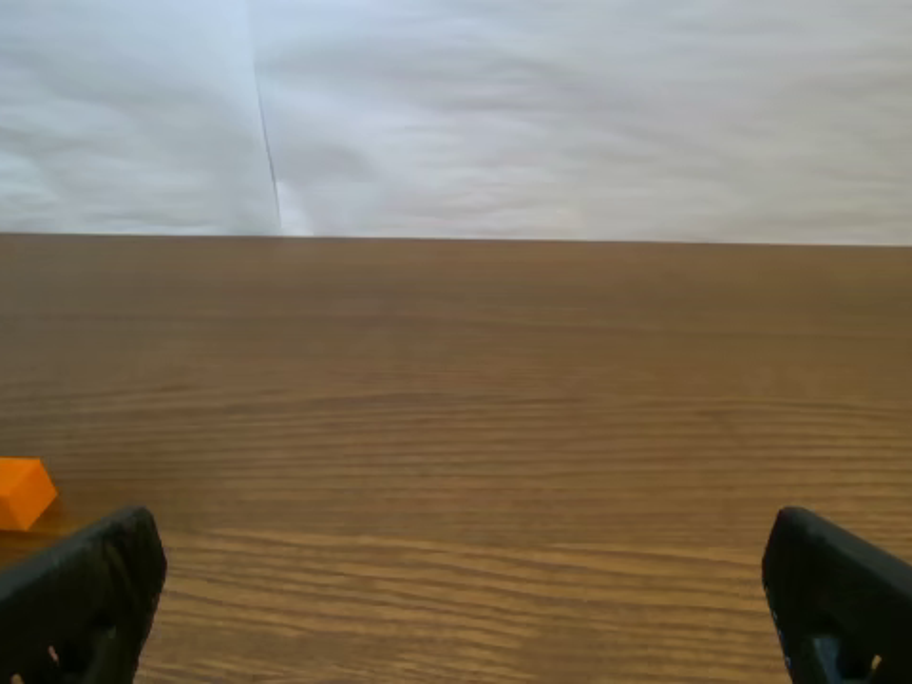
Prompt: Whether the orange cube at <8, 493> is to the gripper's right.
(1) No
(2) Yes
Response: (1) No

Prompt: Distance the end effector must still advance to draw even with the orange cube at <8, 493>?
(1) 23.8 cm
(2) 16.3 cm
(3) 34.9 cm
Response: (2) 16.3 cm

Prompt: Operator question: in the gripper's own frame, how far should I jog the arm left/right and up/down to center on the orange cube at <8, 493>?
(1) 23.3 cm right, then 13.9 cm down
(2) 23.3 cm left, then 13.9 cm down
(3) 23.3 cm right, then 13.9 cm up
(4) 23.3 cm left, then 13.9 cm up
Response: (2) 23.3 cm left, then 13.9 cm down

